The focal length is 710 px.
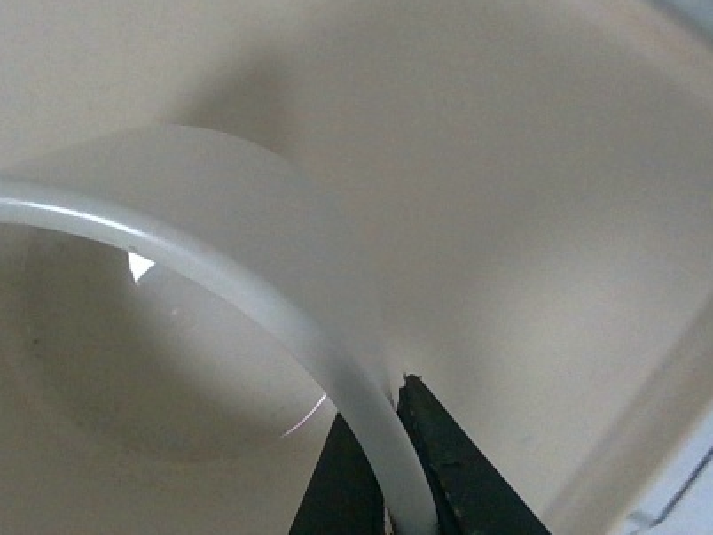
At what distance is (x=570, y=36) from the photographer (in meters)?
0.190

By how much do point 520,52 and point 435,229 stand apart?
5.3 centimetres

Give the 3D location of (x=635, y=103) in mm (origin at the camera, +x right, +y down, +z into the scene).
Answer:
(74, -44, 193)

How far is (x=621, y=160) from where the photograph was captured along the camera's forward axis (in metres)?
0.196

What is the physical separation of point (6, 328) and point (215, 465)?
0.198ft

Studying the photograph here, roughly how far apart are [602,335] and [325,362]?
150mm

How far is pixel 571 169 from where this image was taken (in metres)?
0.195

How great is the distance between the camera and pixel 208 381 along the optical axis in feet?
0.585

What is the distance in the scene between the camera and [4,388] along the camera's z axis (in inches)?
6.07

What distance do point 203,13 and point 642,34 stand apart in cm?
11.7

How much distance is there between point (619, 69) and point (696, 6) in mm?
26

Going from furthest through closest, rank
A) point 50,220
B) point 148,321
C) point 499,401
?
point 499,401 > point 148,321 > point 50,220

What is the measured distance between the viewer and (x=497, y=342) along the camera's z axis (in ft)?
0.660

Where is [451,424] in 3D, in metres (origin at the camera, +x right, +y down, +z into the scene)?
(0.011, 0.019, 0.087)

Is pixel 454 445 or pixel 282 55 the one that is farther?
pixel 282 55

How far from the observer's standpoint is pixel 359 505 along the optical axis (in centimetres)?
7.2

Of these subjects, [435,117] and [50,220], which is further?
[435,117]

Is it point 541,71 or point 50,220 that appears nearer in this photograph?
point 50,220

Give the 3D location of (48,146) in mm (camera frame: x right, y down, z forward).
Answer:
(-84, -33, 185)

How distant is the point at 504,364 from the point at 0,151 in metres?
0.151

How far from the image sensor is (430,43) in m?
0.189

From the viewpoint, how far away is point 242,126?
188mm

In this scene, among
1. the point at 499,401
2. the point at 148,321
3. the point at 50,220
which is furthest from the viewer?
the point at 499,401
